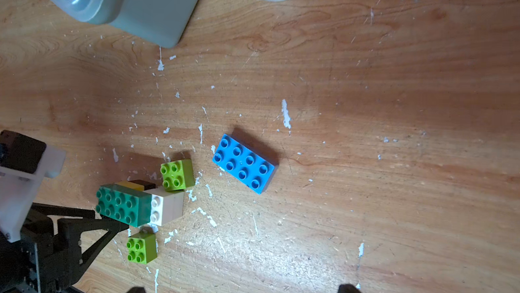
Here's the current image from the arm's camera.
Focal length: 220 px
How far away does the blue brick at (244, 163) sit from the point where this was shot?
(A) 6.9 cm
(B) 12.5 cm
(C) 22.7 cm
(C) 22.7 cm
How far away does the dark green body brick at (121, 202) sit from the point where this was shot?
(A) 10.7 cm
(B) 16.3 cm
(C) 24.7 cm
(C) 24.7 cm
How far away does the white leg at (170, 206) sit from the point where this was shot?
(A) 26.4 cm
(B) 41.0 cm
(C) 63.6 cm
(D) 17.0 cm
(A) 26.4 cm
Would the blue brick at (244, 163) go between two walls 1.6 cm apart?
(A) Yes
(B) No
(B) No
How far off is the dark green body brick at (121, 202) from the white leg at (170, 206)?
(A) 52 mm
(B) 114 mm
(A) 52 mm
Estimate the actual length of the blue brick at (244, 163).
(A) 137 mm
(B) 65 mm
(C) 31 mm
(B) 65 mm
